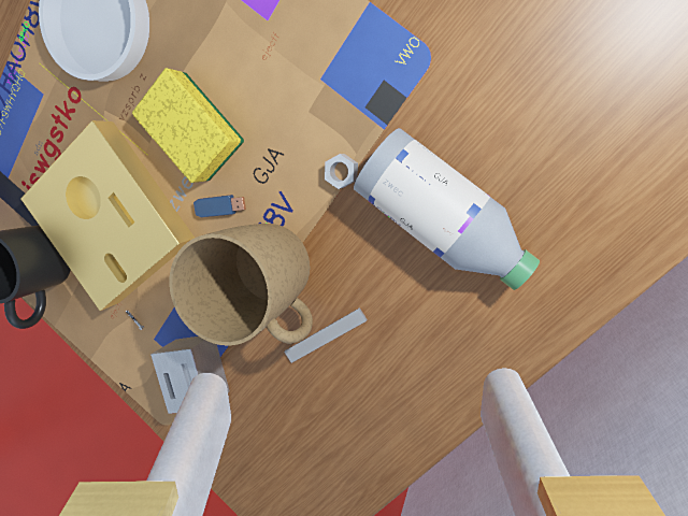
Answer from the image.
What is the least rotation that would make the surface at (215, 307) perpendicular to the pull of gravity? 88°
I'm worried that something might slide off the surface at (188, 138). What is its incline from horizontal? 0°
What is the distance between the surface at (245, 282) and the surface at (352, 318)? 11.2 cm
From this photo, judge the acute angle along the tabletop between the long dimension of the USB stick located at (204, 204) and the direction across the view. 7°
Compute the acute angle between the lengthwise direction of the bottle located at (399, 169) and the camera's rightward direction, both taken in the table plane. 36°
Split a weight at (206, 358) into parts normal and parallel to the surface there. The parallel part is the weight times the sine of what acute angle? 90°
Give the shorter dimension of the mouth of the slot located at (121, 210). 1.0 cm
